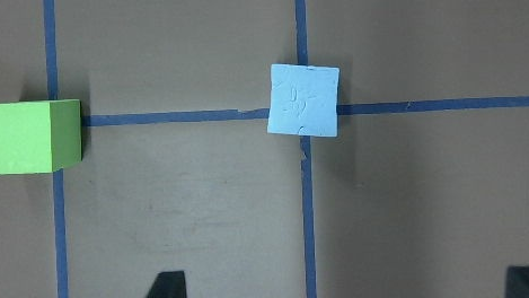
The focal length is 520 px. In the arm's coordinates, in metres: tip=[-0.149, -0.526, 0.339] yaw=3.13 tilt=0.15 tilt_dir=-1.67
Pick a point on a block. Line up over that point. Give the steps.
Block: at (26, 136)
Where the gripper would land: (314, 164)
Gap right in the picture ≈ -0.242 m
Gap up in the picture ≈ 0.036 m
Picture right, in the arm's axes = (cos(yaw), sin(yaw)) = (cos(3.13), sin(3.13)) = (-1.000, 0.012)
Picture up, in the arm's axes = (-sin(yaw), cos(yaw)) = (-0.012, -1.000)
Move = gap right × picture right + gap up × picture up = -0.242 × (-1.000, 0.012) + 0.036 × (-0.012, -1.000) = (0.242, -0.039) m
Goal = tip + move = (-0.149, -0.526) + (0.242, -0.039) = (0.093, -0.565) m
Distance to move = √(0.242² + (-0.039)²) = 0.245 m
Lined up already (within 0.02 m)? 0.245 ≥ 0.02, so no
